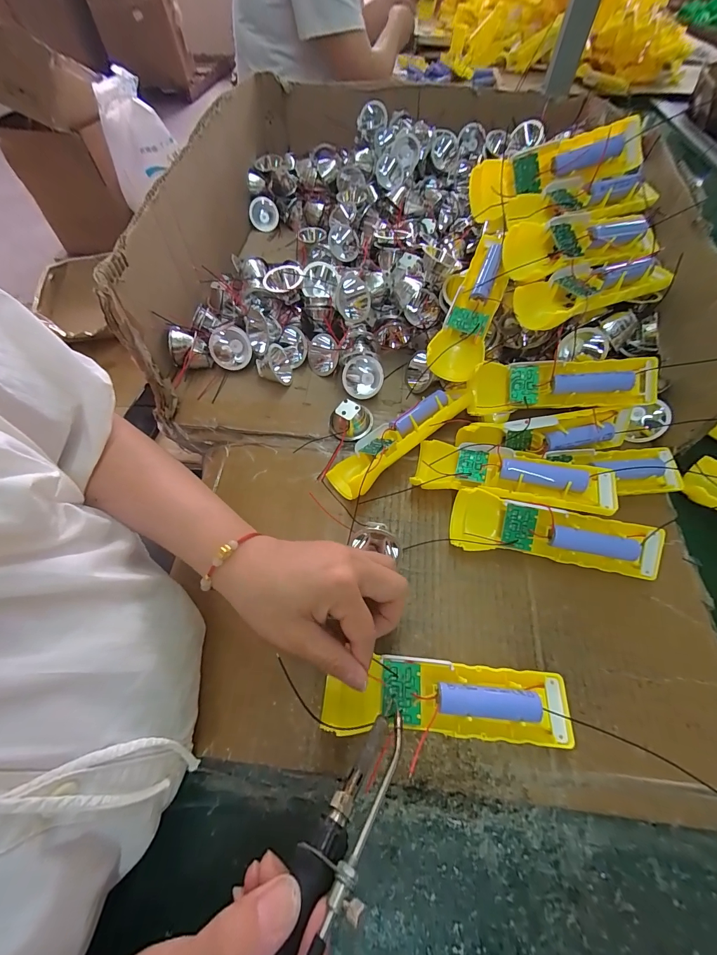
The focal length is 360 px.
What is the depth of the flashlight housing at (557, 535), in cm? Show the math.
Opposite edges: (450, 516), (663, 552)
Actual span ≈ 17.4 cm
Span in the image = √((663 - 450)² + (552 - 516)²) = 216 px
Distance = focal length · actual span / span in the image = 360 · 17.4 / 216 = 29.0 cm
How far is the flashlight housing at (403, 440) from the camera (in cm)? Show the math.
Opposite edges: (338, 493), (463, 387)
Actual span ≈ 15.5 cm
Span in the image = √((463 - 338)² + (493 - 387)²) = 164 px
Distance = focal length · actual span / span in the image = 360 · 15.5 / 164 = 34.0 cm
